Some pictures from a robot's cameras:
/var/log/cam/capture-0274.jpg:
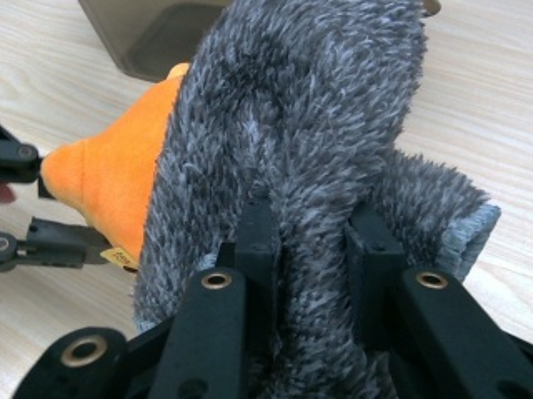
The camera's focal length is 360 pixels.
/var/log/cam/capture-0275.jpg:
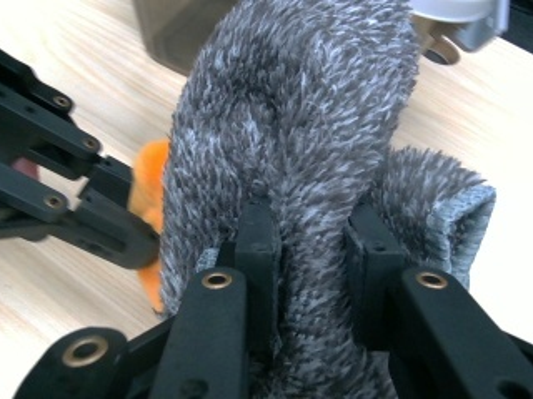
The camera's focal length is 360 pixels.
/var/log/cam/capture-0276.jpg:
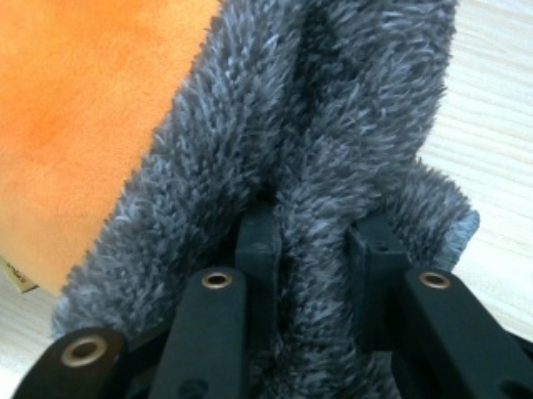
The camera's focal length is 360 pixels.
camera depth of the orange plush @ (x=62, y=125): 89 millimetres.
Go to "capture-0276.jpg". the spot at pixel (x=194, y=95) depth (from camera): 78 millimetres.
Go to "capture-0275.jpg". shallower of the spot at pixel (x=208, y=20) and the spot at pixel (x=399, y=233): The spot at pixel (x=399, y=233).
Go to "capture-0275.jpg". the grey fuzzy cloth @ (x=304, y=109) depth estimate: 90 millimetres.
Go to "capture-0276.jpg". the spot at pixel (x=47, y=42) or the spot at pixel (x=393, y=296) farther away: The spot at pixel (x=47, y=42).
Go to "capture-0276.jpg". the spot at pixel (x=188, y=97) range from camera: 78 millimetres.
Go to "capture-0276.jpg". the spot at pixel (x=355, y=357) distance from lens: 82 millimetres.
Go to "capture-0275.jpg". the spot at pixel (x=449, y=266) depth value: 93 millimetres.
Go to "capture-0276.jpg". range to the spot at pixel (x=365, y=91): 81 millimetres.
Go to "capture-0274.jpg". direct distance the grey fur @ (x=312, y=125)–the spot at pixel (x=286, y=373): 59 millimetres.
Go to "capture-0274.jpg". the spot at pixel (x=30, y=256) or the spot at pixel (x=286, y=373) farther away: The spot at pixel (x=30, y=256).
